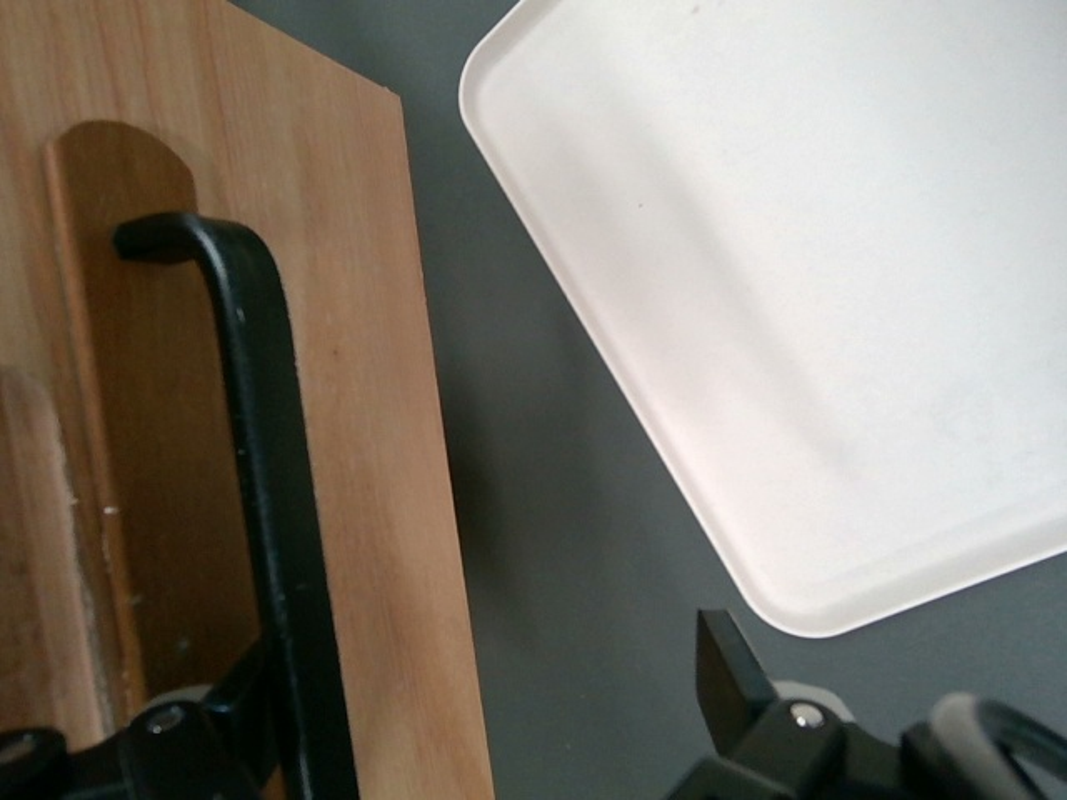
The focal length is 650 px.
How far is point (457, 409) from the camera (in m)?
0.427
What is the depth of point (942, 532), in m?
0.308
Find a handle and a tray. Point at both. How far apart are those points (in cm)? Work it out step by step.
Handle: pixel (235, 259), depth ≈ 12.2 cm
Tray: pixel (791, 207), depth ≈ 32.2 cm
Offset in the image plane ≈ 19.7 cm
Depth offset = 32.2 − 12.2 = 20.0 cm
Total distance = √(offset in the image plane² + depth offset²) = √(19.7² + 20.0²) = 28.1 cm
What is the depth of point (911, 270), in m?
0.302
